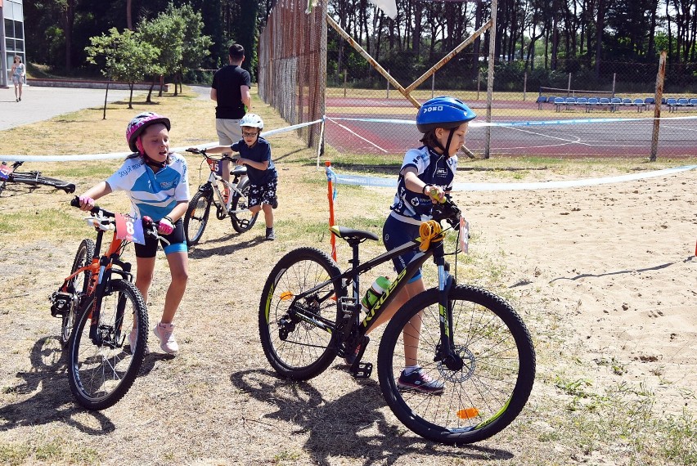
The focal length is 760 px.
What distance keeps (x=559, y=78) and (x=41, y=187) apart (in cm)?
3437

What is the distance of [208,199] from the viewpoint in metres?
8.58

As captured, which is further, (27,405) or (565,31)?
(565,31)

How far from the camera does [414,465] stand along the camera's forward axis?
382cm

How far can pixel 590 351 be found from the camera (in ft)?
18.0

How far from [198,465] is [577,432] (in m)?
2.05

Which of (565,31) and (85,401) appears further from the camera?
(565,31)

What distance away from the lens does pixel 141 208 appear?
16.4ft

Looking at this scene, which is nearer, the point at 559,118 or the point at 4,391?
the point at 4,391

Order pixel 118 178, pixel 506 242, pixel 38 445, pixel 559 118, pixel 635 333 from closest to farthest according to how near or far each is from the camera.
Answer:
pixel 38 445
pixel 118 178
pixel 635 333
pixel 506 242
pixel 559 118

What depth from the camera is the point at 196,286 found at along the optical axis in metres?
6.86

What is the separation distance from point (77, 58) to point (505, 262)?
74.8 meters

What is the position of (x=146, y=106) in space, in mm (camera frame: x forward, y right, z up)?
(35750, -9534, 5976)

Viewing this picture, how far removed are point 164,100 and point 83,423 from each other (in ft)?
126

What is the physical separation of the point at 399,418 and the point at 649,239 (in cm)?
566

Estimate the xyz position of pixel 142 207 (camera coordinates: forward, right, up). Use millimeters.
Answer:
(4992, -1358, 170)

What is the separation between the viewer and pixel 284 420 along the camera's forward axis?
431 cm

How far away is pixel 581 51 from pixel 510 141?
4927 cm

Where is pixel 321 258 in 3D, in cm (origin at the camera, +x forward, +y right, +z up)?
(473, -17, -16)

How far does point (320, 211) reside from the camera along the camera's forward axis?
1028 cm

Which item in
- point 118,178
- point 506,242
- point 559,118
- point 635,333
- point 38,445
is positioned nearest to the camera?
point 38,445

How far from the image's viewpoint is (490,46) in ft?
51.2

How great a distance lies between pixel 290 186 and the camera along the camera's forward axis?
40.0ft
